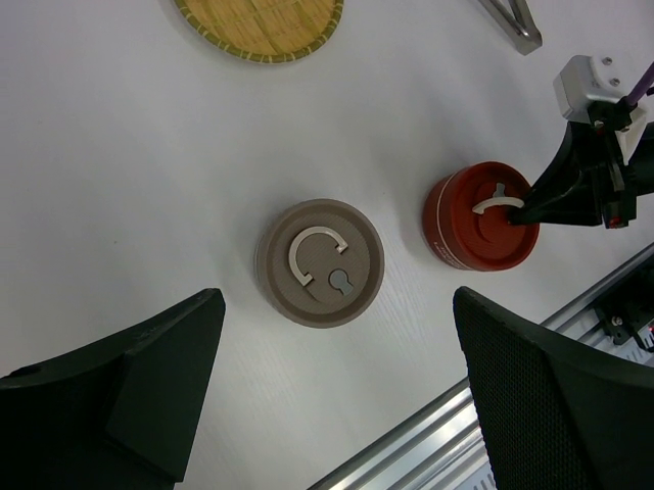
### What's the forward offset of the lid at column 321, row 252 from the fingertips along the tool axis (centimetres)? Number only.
14.1

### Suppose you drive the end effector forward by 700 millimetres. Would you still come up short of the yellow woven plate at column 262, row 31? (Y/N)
N

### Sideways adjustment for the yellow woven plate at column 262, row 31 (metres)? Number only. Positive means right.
-0.076

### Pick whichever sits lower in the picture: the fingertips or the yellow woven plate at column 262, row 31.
the fingertips

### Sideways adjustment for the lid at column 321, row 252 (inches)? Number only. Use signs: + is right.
-0.5

